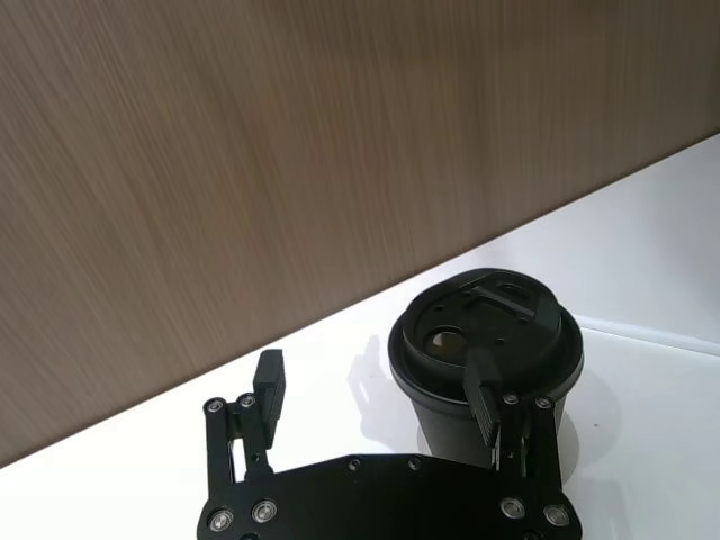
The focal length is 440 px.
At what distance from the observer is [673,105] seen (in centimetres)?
53.6

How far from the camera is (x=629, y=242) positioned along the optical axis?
16.72 inches

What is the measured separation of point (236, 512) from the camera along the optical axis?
105 mm

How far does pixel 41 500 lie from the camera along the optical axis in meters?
0.306

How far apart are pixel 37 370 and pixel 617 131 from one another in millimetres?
615

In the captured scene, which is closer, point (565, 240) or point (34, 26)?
point (34, 26)

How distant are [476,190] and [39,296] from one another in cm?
38.4

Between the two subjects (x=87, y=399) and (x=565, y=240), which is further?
(x=565, y=240)

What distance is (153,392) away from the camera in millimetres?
375

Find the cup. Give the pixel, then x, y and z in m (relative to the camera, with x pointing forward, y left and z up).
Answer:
(495,333), at (0.190, -0.059, -0.026)

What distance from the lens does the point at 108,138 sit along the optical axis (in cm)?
29.1

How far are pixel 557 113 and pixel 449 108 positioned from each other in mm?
138

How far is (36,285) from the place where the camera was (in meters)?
0.304

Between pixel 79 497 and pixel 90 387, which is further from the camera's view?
pixel 90 387

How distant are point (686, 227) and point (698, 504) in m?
0.307

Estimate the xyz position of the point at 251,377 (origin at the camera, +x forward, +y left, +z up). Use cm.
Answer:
(37.6, 9.1, -8.9)

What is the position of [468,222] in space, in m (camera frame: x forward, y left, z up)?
(0.460, -0.114, 0.052)

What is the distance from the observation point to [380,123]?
0.373 metres
